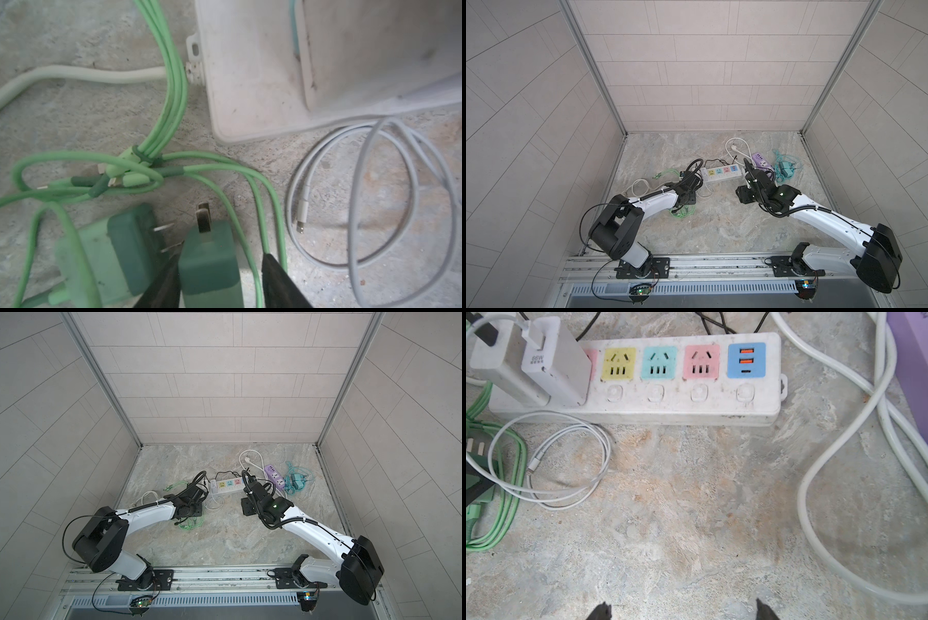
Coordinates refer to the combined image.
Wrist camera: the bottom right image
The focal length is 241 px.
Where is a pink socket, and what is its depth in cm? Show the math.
Pixel: (701, 362)
Endpoints: (683, 362), (719, 362)
Size in the image = 719 - 683 = 36 px
True size ≈ 3.5 cm
Depth = focal length × true size / size in the image = 241 × 3.5 / 36 = 23.4 cm
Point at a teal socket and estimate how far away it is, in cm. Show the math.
Pixel: (661, 362)
Endpoints: (642, 363), (676, 363)
Size in the image = 676 - 642 = 34 px
True size ≈ 3.5 cm
Depth = focal length × true size / size in the image = 241 × 3.5 / 34 = 24.8 cm
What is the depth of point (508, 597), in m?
0.250
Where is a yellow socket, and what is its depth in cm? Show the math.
Pixel: (619, 364)
Endpoints: (618, 348), (618, 380)
Size in the image = 380 - 348 = 32 px
True size ≈ 3.4 cm
Depth = focal length × true size / size in the image = 241 × 3.4 / 32 = 25.6 cm
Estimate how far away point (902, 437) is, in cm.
21.9
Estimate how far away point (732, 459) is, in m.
0.241
